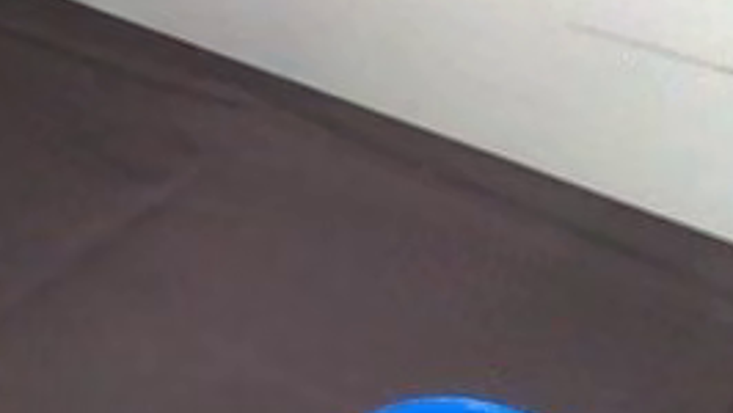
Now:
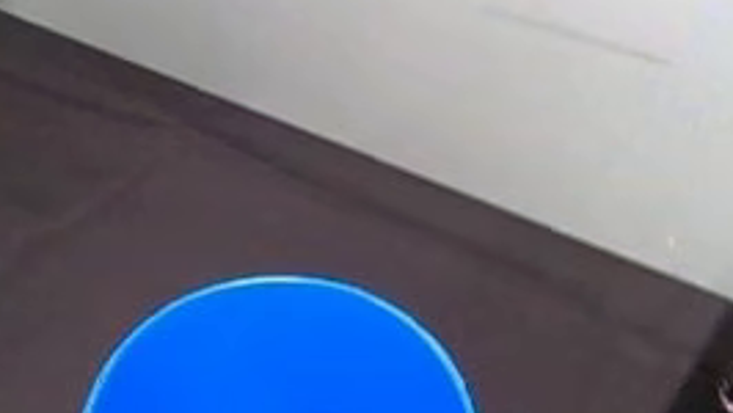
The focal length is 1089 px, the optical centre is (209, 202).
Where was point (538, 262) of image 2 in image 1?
[628, 237]
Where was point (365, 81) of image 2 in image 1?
[443, 98]
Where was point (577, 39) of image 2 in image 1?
[657, 53]
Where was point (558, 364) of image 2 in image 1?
[650, 326]
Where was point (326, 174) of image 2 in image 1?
[419, 156]
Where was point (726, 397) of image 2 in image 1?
out of view
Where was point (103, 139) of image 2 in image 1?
[204, 121]
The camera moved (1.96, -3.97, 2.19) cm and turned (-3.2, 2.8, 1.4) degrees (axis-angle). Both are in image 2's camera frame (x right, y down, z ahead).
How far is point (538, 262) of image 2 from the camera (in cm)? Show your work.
Same point in image 1: (628, 237)
Lens distortion: small
With the camera's turn undone = (628, 237) rotated by (3.2, -2.8, -1.4) degrees = (568, 167)
Shift in y = 167 − 262 = -95 px
Pixels from centre = 167 − 202 = -35 px
Depth = (focal length × move down − pixels from centre × move ahead) ÷ shift = (1089 × (-3.97) − (-35) × 2.19) ÷ (-95) = (-4323.33 − (-76.65)) ÷ (-95) = -4246.68 ÷ (-95) = 44.7 cm
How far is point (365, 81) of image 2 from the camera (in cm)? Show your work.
Same point in image 1: (443, 98)
Lens distortion: small
With the camera's turn undone = (443, 98) rotated by (3.2, -2.8, -1.4) degrees = (386, 32)
Shift in y = 32 − 81 = -49 px
Pixels from centre = 32 − 202 = -170 px
Depth = (focal length × move down − pixels from centre × move ahead) ÷ shift = (1089 × (-3.97) − (-170) × 2.19) ÷ (-49) = (-4323.33 − (-372.3)) ÷ (-49) = -3951.03 ÷ (-49) = 80.6 cm
